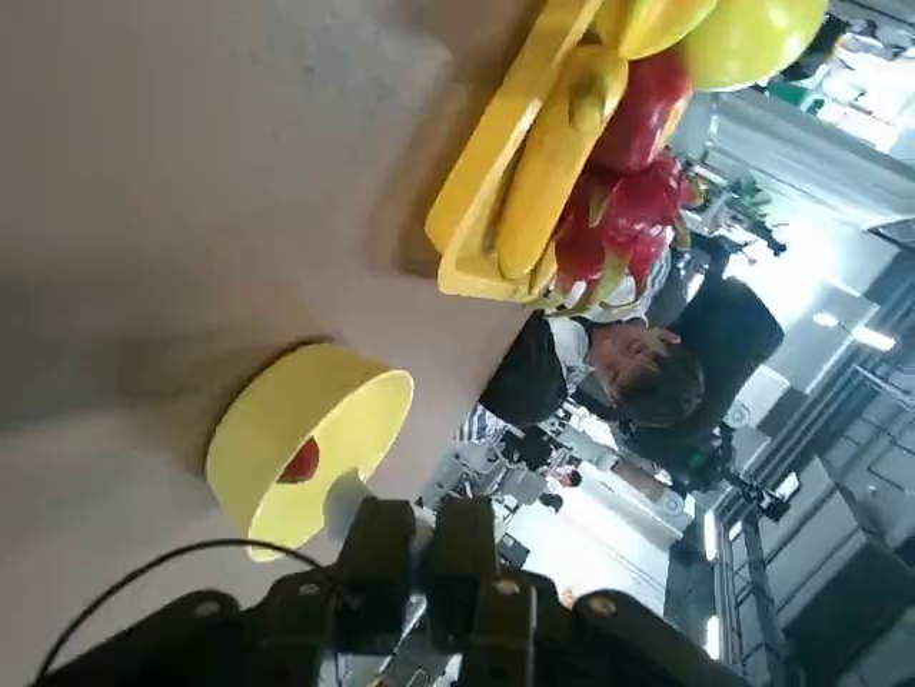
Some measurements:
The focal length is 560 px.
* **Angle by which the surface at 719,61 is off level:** 54 degrees
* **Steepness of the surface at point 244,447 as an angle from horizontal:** 78 degrees
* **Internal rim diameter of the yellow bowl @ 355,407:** 110 millimetres
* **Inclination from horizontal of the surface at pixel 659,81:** 57 degrees
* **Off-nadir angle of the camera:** 73 degrees
